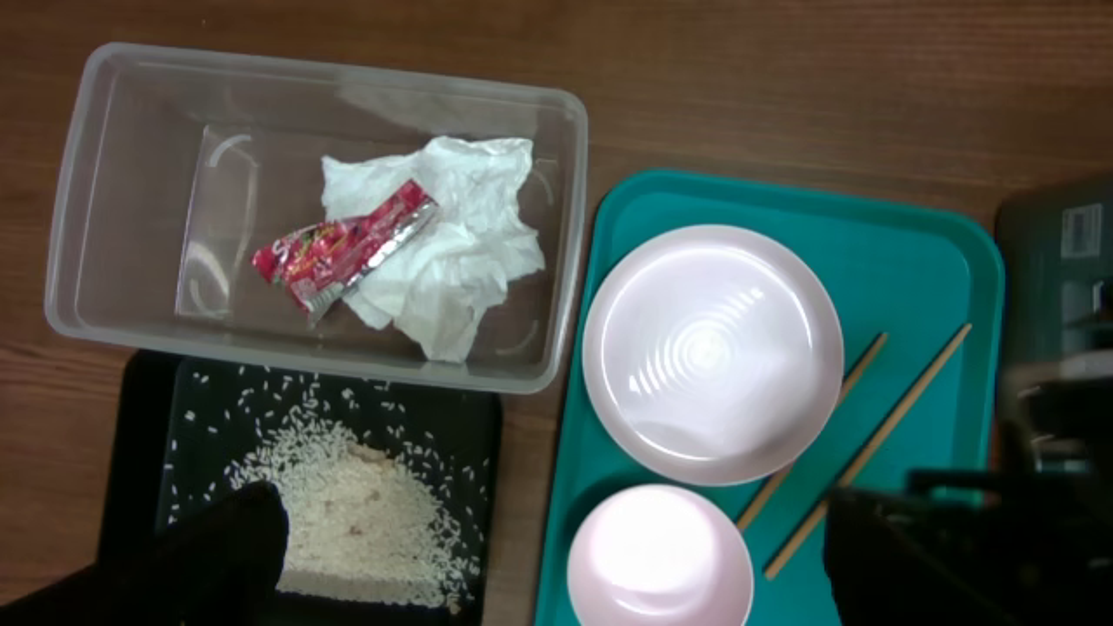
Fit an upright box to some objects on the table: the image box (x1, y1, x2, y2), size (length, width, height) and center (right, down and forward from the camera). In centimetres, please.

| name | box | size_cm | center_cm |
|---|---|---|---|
| clear plastic container | [45, 43, 588, 393] | [32.0, 19.0, 9.8] | [-14.5, -5.7, 39.1] |

